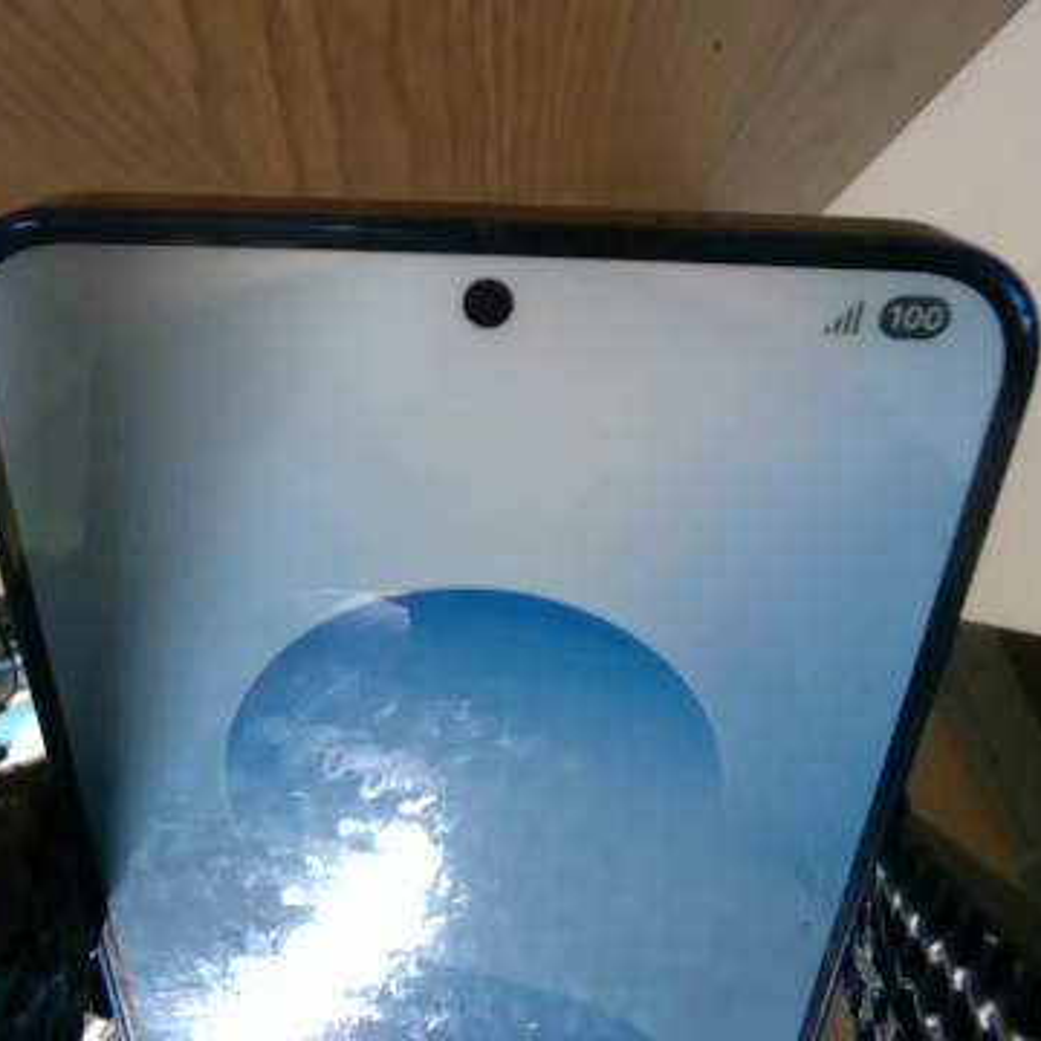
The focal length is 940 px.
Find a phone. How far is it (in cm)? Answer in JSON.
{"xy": [487, 493], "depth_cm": 6.9}
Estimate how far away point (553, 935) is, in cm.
9.0
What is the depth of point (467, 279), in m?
0.062
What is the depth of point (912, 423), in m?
0.066
